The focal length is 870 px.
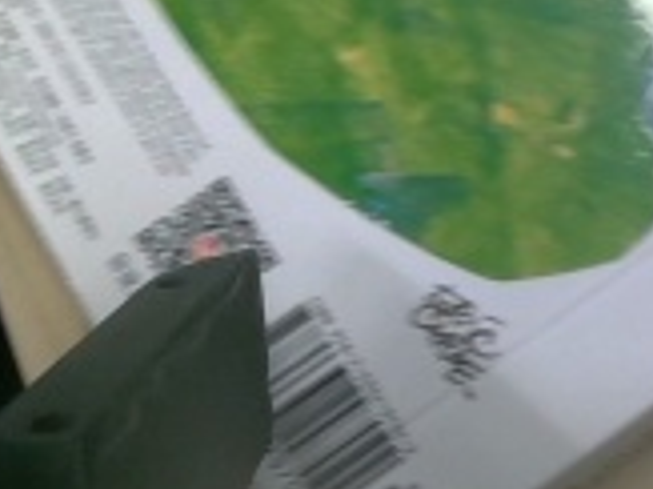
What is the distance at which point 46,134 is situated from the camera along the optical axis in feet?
0.409

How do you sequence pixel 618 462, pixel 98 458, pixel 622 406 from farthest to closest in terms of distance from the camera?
pixel 618 462
pixel 622 406
pixel 98 458

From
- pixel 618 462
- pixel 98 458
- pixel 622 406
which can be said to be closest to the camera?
pixel 98 458

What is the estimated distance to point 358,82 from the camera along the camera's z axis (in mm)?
107

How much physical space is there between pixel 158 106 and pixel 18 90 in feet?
0.088

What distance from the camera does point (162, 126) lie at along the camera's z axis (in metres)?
0.117

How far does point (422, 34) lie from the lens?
106 millimetres

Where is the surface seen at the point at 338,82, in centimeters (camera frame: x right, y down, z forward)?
(0.2, -2.0, 10.8)

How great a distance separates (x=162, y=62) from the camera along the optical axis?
0.393 ft

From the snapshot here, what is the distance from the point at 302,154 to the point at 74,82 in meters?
0.036

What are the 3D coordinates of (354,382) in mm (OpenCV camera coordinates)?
(3, 15, 98)

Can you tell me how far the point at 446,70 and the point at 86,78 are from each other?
49mm

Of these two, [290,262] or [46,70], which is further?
[46,70]

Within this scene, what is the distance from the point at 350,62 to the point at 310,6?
1.1 centimetres

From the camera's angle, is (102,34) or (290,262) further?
(102,34)

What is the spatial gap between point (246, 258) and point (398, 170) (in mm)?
22

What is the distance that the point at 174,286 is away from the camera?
0.290ft

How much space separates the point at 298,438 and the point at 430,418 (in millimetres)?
15

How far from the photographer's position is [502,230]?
0.096 m

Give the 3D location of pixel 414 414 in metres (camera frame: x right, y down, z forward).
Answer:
(0.010, 0.018, 0.095)

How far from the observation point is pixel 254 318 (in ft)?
0.304

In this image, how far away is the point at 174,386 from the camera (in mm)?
76

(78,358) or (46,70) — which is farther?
(46,70)
